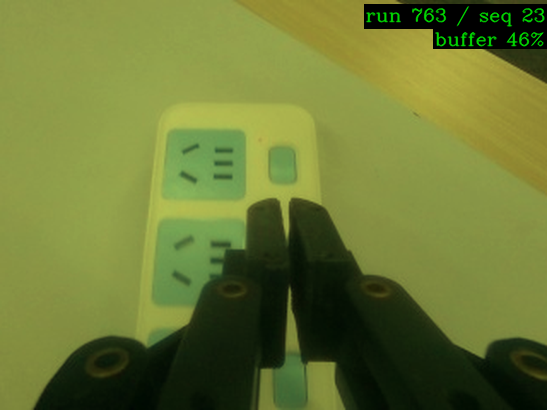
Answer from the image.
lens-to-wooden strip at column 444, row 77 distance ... 0.26 m
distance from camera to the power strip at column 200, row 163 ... 0.16 m
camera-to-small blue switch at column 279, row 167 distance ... 0.16 m
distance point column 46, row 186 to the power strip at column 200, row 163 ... 0.09 m
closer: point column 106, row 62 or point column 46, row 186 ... Point column 46, row 186
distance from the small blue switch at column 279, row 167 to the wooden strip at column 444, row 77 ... 0.16 m
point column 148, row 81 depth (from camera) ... 0.21 m
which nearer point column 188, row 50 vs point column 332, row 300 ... Point column 332, row 300
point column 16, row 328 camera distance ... 0.15 m
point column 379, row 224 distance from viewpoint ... 0.19 m
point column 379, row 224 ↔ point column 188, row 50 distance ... 0.15 m
